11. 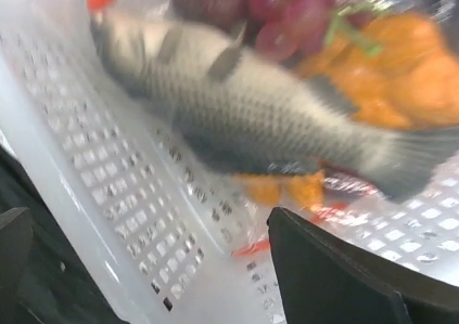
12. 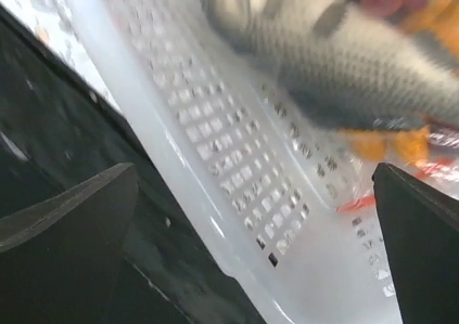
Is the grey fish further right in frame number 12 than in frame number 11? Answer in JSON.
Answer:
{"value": "yes"}
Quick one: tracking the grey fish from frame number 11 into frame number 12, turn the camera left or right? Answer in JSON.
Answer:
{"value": "right"}
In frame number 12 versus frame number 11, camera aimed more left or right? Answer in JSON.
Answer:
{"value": "left"}
